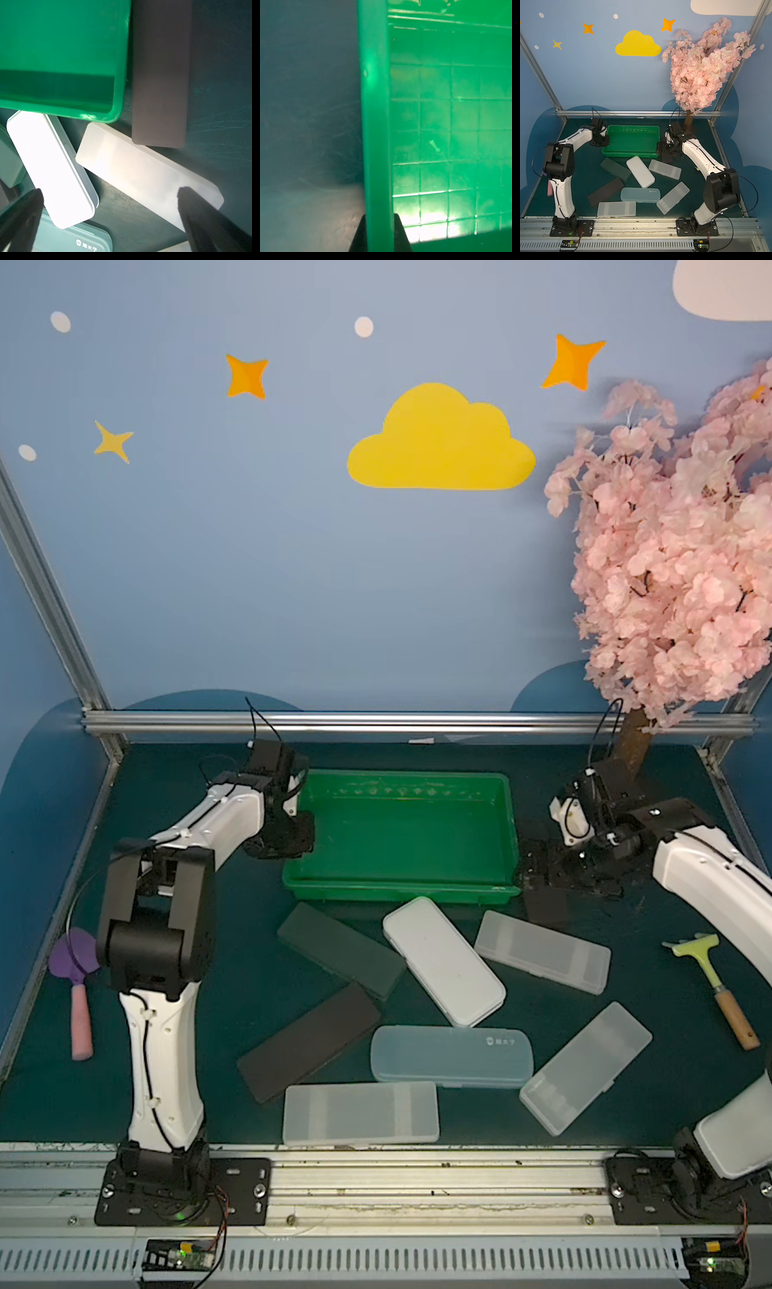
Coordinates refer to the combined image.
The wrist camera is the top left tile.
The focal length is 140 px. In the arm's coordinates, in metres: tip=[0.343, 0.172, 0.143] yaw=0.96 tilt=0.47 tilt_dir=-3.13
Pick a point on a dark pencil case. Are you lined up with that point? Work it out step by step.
Dark pencil case: pixel (159, 84)
Going straight down, the gripper lands at: (131, 149)
Error right in the picture ~ 0.034 m
Error up in the picture ~ 0.082 m
Picture right, in the arm's axes = (cos(yaw), sin(yaw)) = (cos(0.96), sin(0.96)) = (0.574, 0.819)
Picture up, in the arm's axes = (-sin(yaw), cos(yaw)) = (-0.819, 0.574)
Move = error right * picture right + error up * picture up = 0.034 * (0.574, 0.819) + 0.082 * (-0.819, 0.574) = (-0.048, 0.075) m
Target = tip + move = (0.343, 0.172) + (-0.048, 0.075) = (0.295, 0.247) m
Distance to move = sqrt((-0.048)**2 + 0.075**2) = 0.089 m
Lined up (within 0.02 m)? 0.089 >= 0.02, so no
